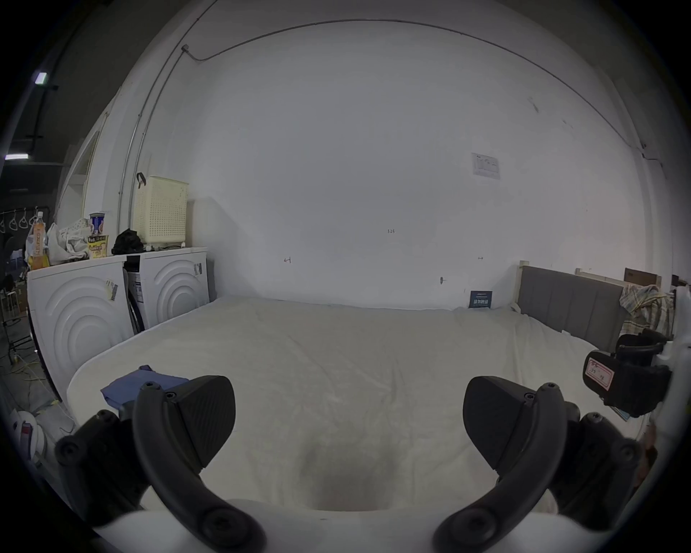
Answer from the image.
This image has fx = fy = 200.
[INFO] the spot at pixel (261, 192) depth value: 1.241 m
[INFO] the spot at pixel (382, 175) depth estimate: 1.142 m
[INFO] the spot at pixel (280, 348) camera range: 0.645 m
